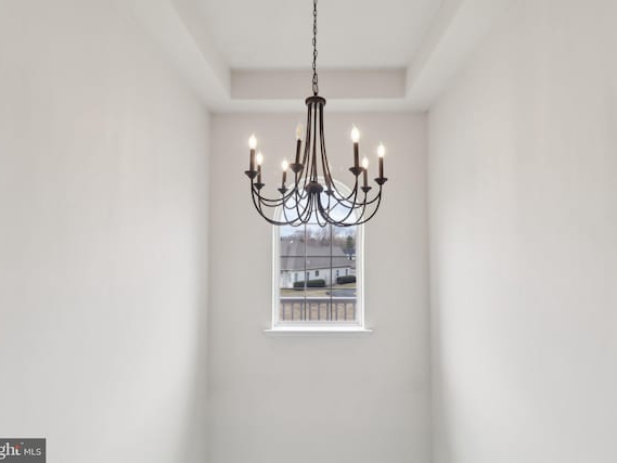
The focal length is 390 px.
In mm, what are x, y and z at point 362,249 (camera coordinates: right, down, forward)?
(447, 152, 3185)

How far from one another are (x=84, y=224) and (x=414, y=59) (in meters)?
2.27

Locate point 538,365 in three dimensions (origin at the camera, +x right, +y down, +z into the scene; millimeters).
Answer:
(950, 555, 1584)

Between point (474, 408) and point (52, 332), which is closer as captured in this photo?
point (52, 332)

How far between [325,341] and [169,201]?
1601 mm

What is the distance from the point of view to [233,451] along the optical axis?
3.07 m

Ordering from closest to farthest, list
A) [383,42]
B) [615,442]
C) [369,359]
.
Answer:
[615,442] < [383,42] < [369,359]

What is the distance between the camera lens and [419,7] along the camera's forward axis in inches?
83.3

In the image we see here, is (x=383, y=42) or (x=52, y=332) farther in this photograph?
(x=383, y=42)

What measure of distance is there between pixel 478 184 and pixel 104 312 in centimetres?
198

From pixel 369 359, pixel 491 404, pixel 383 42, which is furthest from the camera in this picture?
pixel 369 359

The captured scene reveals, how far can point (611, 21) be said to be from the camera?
1185 millimetres

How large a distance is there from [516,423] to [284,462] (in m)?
1.96

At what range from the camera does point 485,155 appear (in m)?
2.08

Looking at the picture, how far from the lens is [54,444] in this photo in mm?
1398

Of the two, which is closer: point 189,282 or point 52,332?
point 52,332

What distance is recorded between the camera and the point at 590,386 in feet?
4.23

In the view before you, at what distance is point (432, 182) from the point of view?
301 cm

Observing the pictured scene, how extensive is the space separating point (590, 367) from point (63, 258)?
73.7 inches

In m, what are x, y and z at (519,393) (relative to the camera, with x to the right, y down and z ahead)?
(0.95, 0.73, 1.73)

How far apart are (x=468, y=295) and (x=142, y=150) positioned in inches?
79.5

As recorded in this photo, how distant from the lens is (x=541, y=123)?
1.55 meters

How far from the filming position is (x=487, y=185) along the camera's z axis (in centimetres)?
206
